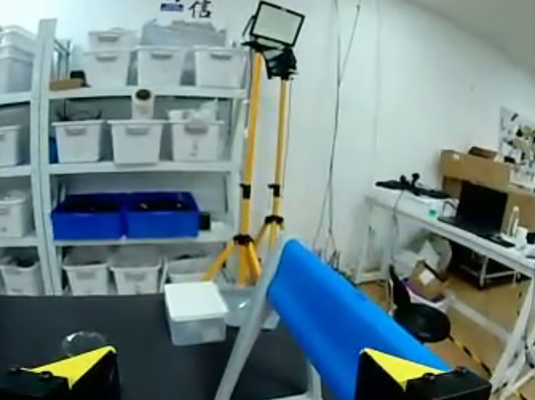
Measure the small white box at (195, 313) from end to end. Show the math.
True span ~ 10.2 cm
Edge pixels: (168, 316), (225, 310)
Apparent span = sqrt((225 - 168)**2 + (316 - 310)**2) = 57 px
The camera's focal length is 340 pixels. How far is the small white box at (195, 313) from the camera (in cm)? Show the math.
Distance = focal length * true span / apparent span = 340 * 10.2 / 57 = 60.8 cm
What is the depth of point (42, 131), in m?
1.555
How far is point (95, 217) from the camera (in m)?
1.707
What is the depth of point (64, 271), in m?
1.934
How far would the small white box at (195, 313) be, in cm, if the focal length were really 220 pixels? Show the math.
Distance = focal length * true span / apparent span = 220 * 10.2 / 57 = 39.4 cm
